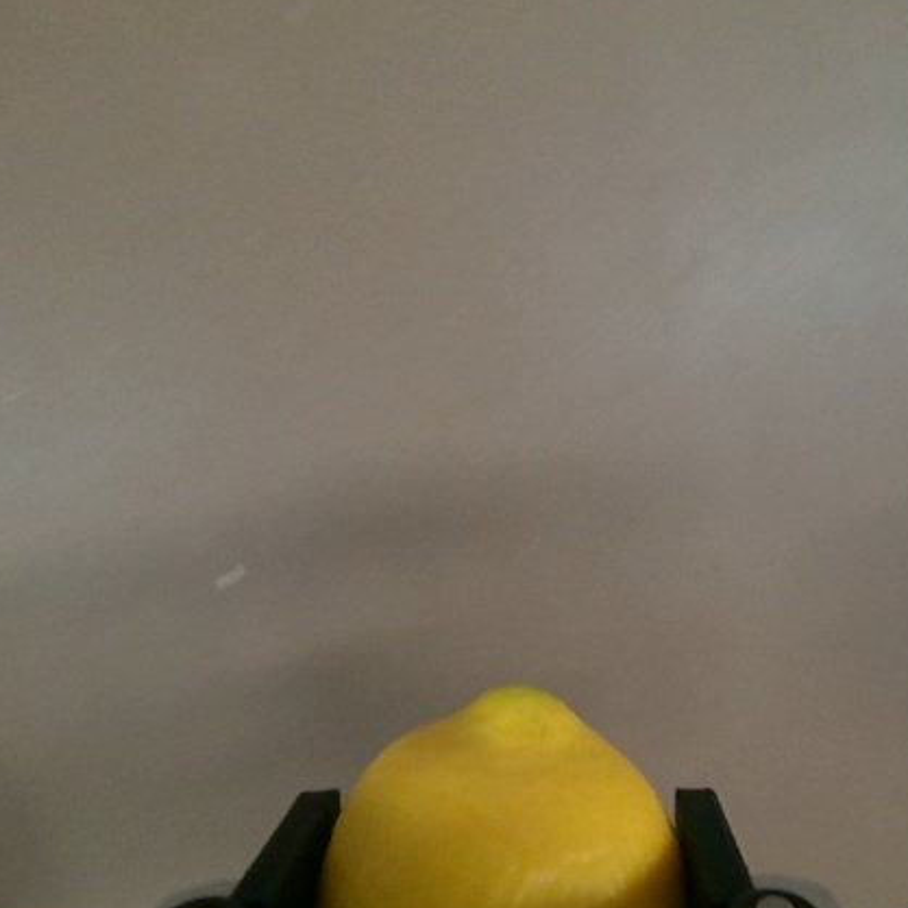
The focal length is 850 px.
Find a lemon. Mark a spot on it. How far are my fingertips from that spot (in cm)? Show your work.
Where the fingertips would meet: pixel (507, 824), depth ≈ 16.4 cm
Lemon: pixel (501, 882), depth ≈ 11.6 cm
Forward = object depth − fingertip depth = 11.6 − 16.4 = -4.8 cm
Right of the fingertips ≈ 0.2 cm
Down from the fingertips ≈ -0.9 cm
Straight-line distance = √(forward² + right² + down²) = √((-4.8)² + 0.2² + (-0.9)²) = 4.9 cm
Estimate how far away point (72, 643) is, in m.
0.334
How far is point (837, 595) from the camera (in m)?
0.323
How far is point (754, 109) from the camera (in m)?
0.299
